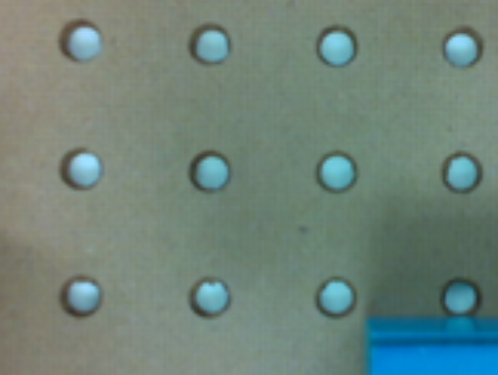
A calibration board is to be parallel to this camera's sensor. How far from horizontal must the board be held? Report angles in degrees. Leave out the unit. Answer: 4
